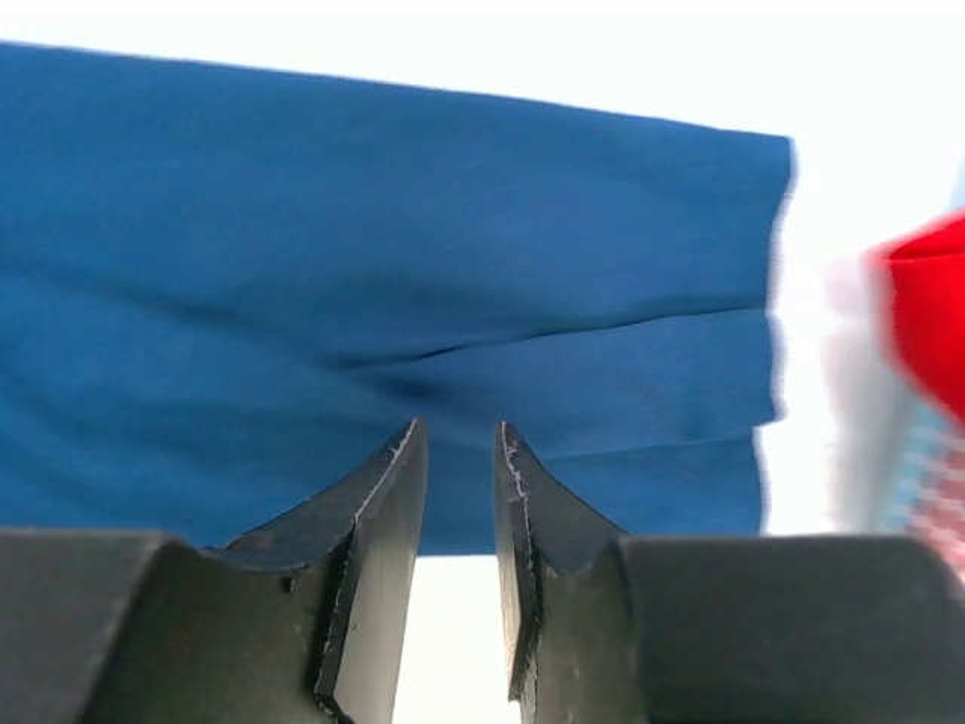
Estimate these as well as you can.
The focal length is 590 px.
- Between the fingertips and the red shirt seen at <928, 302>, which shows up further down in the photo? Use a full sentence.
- The fingertips are further down in the photo.
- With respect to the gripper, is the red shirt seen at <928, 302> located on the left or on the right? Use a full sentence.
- With the gripper as reference, the red shirt seen at <928, 302> sits to the right.
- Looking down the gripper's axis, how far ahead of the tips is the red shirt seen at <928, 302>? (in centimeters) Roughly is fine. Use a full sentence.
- The gripper's remaining advance to be level with the red shirt seen at <928, 302> is 4 cm.
